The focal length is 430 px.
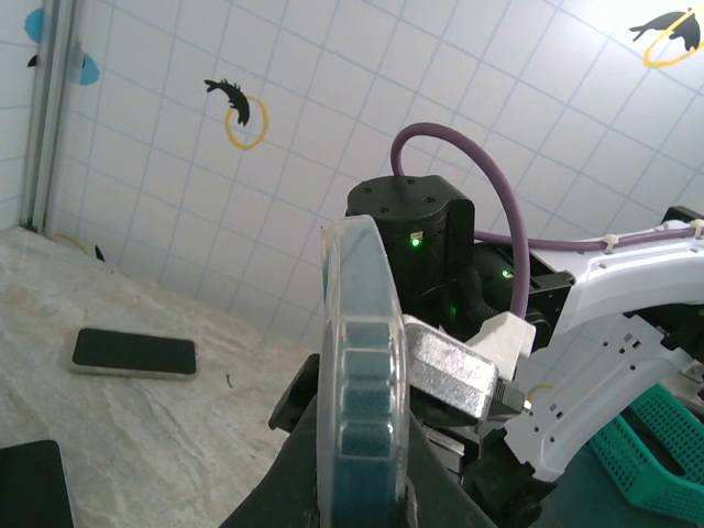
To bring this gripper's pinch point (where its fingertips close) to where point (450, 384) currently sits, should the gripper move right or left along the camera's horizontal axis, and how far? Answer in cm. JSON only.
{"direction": "right", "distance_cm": 3.5}

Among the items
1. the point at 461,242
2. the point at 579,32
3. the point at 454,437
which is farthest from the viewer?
the point at 579,32

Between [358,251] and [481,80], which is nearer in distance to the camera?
[358,251]

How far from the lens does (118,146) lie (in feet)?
2.29

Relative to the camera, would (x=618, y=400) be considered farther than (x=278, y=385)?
No

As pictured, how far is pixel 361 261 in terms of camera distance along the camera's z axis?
0.271ft

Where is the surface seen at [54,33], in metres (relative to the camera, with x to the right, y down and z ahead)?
(-0.424, -0.332, 0.610)

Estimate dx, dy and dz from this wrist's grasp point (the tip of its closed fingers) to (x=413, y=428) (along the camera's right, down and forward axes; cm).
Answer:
(0.9, -0.5, -2.2)

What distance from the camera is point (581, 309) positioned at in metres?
0.32

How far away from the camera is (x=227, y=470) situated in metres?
0.48

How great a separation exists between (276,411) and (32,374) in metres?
0.40

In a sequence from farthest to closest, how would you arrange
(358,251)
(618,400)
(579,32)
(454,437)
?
1. (579,32)
2. (618,400)
3. (454,437)
4. (358,251)

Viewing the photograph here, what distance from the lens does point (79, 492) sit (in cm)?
39.7

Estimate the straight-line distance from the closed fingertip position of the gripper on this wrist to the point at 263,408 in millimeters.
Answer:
524

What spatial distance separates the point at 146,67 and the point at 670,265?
708mm

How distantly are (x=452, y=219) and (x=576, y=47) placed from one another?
52.8 cm

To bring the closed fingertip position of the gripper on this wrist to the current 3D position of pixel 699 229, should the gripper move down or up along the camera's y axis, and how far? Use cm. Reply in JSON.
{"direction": "up", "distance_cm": 6.4}

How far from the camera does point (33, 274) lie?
2.011 feet

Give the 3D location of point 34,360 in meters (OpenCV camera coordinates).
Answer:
(-0.368, 0.109, 0.496)

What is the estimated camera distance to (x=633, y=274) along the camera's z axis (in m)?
0.33

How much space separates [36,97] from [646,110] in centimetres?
91.3

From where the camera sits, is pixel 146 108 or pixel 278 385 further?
pixel 146 108

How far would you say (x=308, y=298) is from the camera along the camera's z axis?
30.97 inches

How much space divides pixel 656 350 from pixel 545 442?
14.4cm

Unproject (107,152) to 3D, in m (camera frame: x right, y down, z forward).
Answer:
(-0.400, -0.187, 0.702)

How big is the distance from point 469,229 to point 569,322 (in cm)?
12.7

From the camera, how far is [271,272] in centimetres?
77.0
